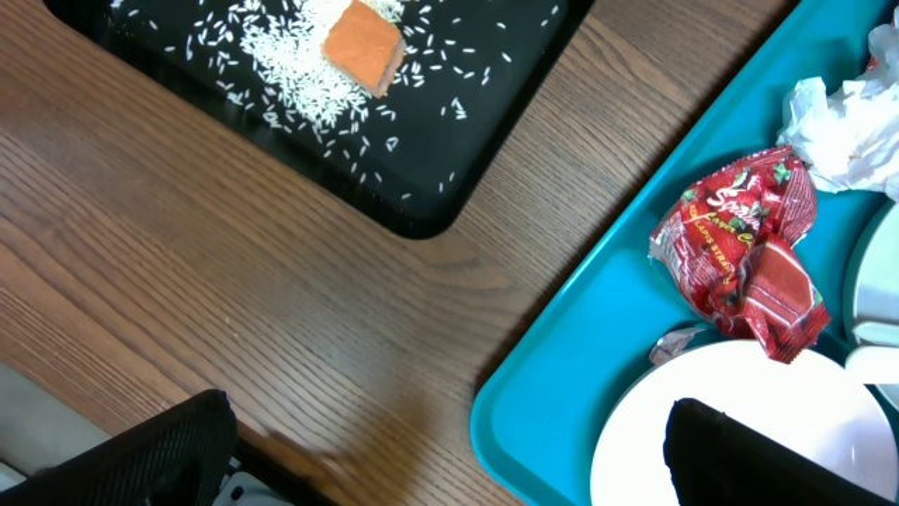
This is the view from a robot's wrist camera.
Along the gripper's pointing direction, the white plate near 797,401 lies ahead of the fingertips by fifteen centimetres.
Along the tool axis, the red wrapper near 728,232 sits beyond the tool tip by seventeen centimetres.
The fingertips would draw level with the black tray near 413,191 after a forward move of twenty-one centimetres.
